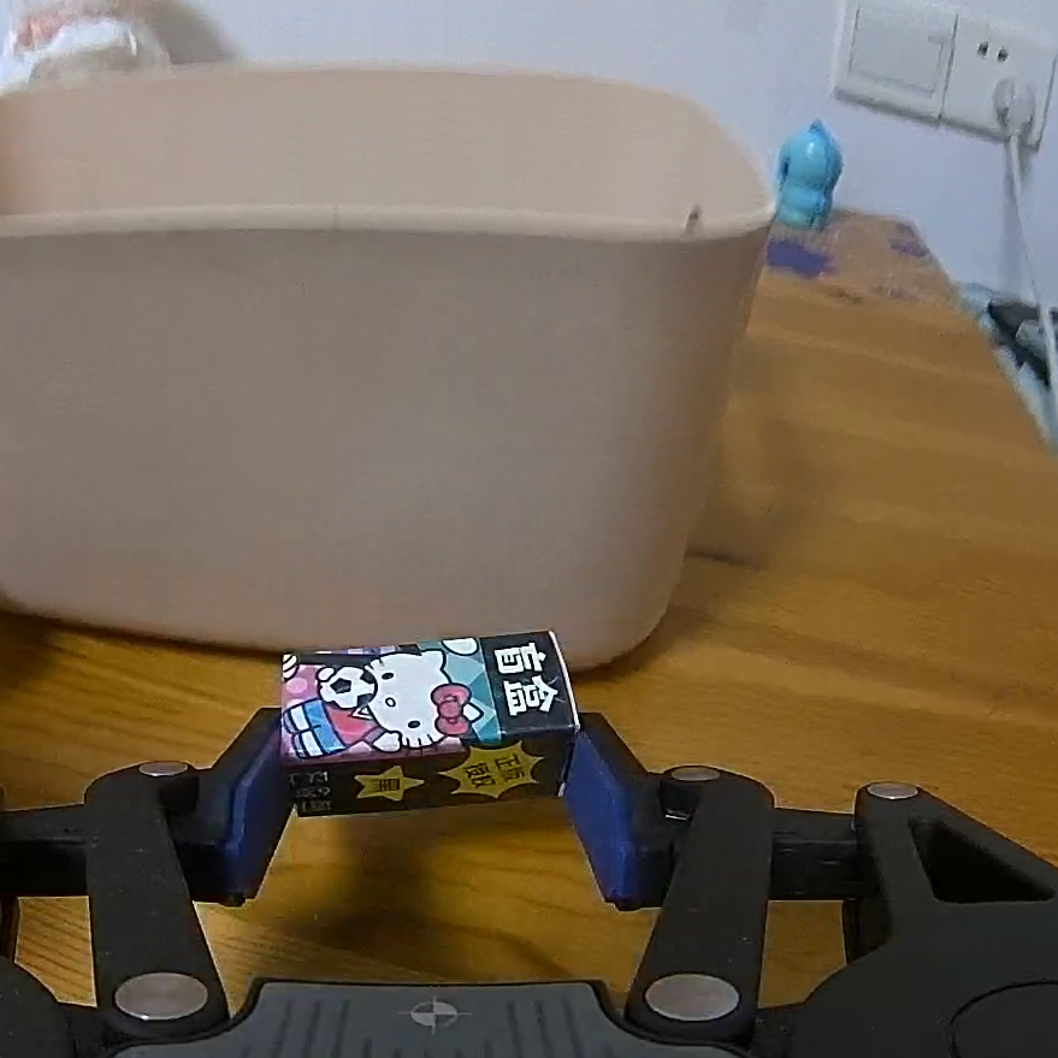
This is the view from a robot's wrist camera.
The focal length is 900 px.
If the hand sits mid-frame, which side of it, right or left, has less room to spare because of the blue figurine? Right.
From which side should air be blown at the blue figurine to move it toward the photo's middle, right or left? Right.
